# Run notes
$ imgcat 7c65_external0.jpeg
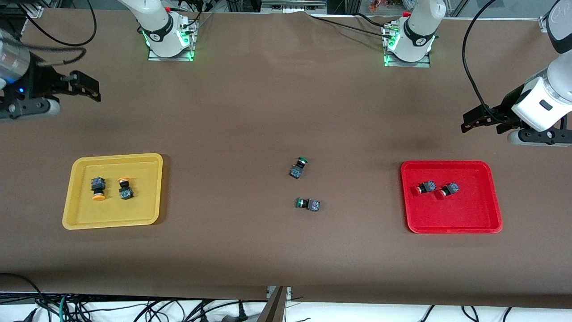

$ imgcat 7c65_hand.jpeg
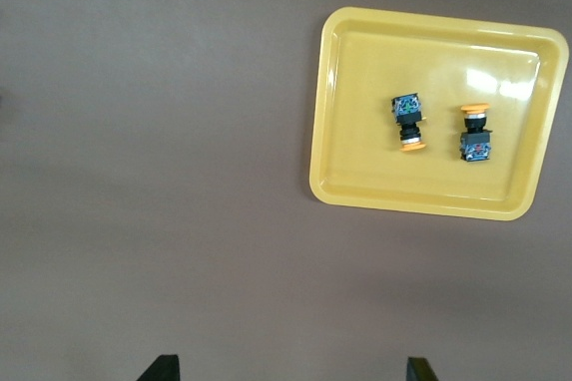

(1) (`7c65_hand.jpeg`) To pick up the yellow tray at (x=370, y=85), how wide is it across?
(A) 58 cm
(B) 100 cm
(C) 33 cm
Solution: (C) 33 cm
